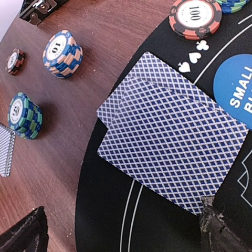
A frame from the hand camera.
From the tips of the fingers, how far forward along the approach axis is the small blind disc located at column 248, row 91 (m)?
Looks like 0.025 meters.
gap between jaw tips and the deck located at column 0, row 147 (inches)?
The gap is 8.3 inches.
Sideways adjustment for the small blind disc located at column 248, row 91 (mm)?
Approximately 75 millimeters right.
